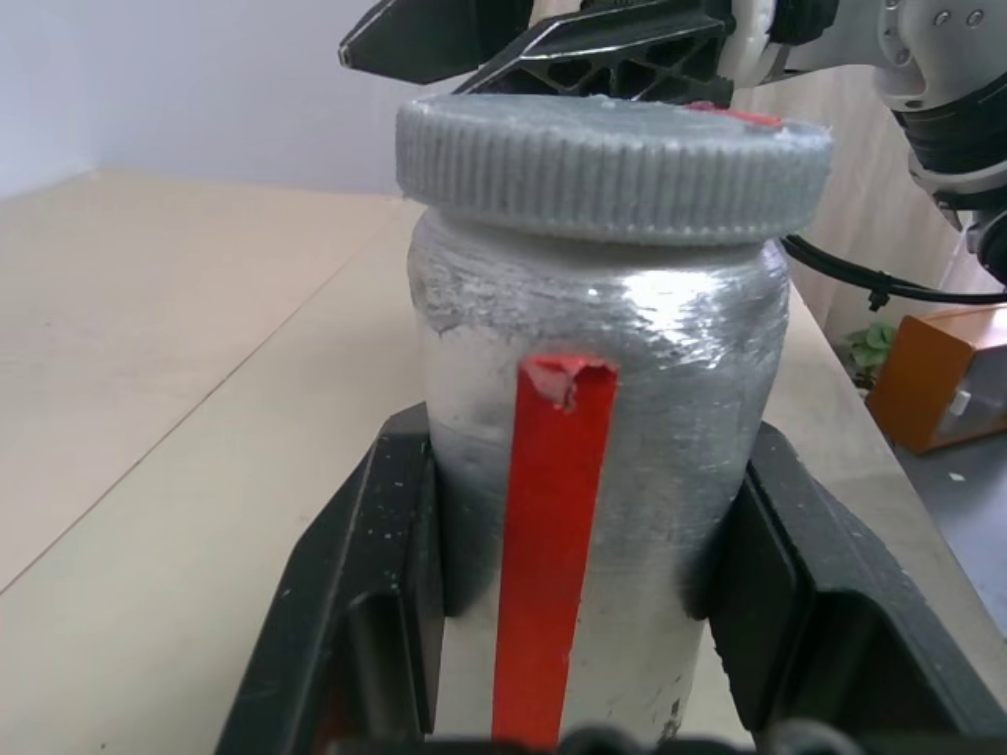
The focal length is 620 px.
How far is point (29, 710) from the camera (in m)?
0.181
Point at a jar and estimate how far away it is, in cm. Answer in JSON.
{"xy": [603, 228], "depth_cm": 5.5}
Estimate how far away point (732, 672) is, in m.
0.074
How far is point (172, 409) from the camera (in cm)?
31.0
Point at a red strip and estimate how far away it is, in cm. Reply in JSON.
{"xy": [564, 392], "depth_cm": 5.8}
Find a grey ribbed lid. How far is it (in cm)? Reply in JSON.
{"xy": [564, 165], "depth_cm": 5.4}
